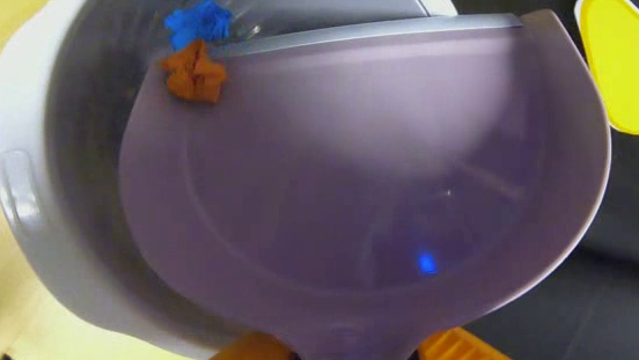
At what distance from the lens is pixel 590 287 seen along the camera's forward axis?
376 millimetres

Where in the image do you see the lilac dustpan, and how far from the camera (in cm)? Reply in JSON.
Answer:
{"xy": [365, 163], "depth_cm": 17.0}

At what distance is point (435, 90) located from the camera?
16.2 cm

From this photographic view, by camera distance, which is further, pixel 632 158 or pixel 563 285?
pixel 563 285

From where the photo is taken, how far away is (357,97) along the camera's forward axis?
0.169 metres

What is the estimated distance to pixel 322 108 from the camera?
6.81 inches

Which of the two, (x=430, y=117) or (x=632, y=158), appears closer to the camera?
(x=430, y=117)

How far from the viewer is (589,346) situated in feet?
1.276

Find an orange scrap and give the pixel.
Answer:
[195,73]

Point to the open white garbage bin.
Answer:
(17, 117)

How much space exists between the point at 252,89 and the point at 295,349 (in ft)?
0.439

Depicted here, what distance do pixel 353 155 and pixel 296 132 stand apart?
0.099 feet

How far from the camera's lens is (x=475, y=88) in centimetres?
15.8

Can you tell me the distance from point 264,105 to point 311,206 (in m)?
0.060

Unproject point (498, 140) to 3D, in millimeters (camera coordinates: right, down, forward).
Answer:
(82, -20, 156)

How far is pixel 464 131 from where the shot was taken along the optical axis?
160mm

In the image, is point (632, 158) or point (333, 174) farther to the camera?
point (632, 158)

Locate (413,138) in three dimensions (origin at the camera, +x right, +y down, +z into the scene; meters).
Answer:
(0.043, -0.022, 0.166)

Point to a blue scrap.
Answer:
(198, 22)

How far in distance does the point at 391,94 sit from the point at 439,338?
0.396 ft

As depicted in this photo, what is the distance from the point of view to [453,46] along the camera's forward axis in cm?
15.6
